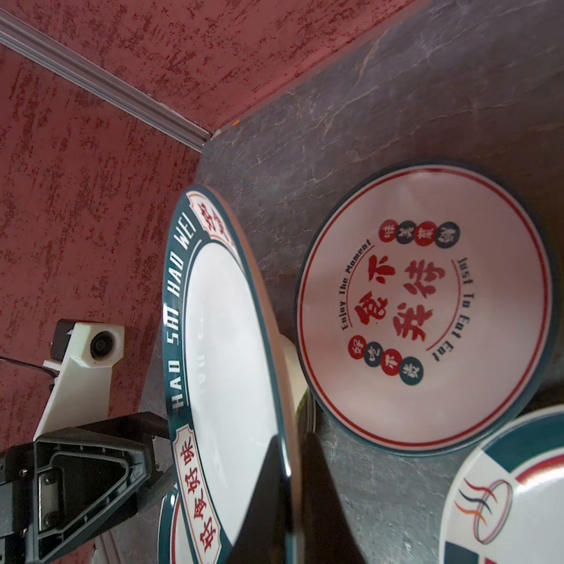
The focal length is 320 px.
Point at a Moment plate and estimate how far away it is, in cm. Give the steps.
Location: (428, 302)
Opposite edges: (402, 168), (448, 450)
Size in the image = sqrt((448 - 402)**2 + (450 - 168)**2) = 286 px
Physical size ~ 18.8 cm
Depth = focal length * physical size / size in the image = 320 * 18.8 / 286 = 21.0 cm
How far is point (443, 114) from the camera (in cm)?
26.1
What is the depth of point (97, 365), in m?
0.244
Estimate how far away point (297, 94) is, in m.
0.441
